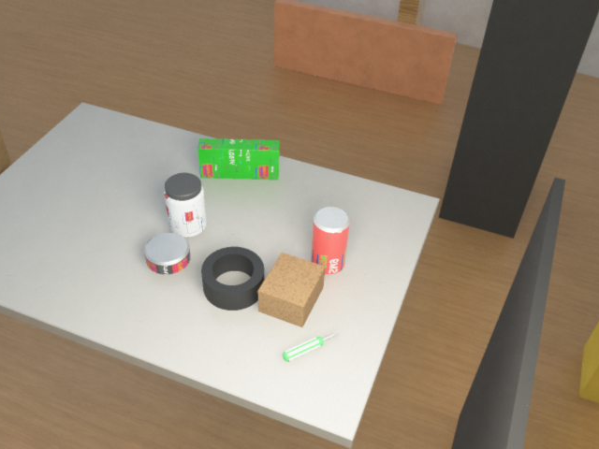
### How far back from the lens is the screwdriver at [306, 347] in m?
1.1

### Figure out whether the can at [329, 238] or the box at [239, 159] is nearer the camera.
can

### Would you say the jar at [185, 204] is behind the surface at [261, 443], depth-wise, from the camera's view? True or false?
false

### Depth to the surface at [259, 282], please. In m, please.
1.2

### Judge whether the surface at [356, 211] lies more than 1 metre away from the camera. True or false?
true

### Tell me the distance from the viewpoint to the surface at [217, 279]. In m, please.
1.2

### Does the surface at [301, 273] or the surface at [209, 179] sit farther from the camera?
surface at [209, 179]

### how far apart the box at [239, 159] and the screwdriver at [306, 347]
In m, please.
0.5

